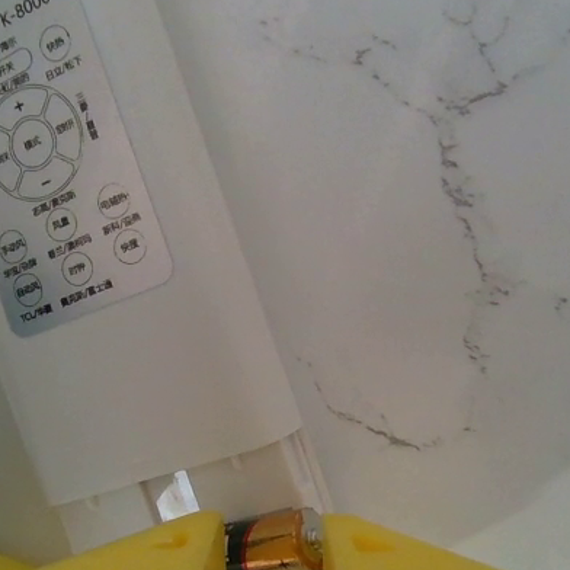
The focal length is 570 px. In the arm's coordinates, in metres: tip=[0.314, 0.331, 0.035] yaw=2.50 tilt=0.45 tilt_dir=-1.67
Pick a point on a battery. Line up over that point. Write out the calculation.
Battery: pixel (278, 544)
Spot straight below the gripper: (274, 535)
Offset right in the picture: about 0.000 m
Offset up in the picture: about -0.002 m
Picture right, in the arm's axes = (cos(yaw), sin(yaw)) = (cos(2.50), sin(2.50)) = (-0.801, 0.598)
Picture up, in the arm's axes = (-sin(yaw), cos(yaw)) = (-0.598, -0.801)
Move = offset right * picture right + offset up * picture up = 0.000 * (-0.801, 0.598) + (-0.002) * (-0.598, -0.801) = (0.001, 0.002) m
Target = tip + move = (0.314, 0.331) + (0.001, 0.002) = (0.315, 0.333) m
Length of the move = sqrt(0.001^2 + 0.002^2) = 0.002 m
Lined up before moving (within 0.02 m)? 0.002 < 0.02, so yes
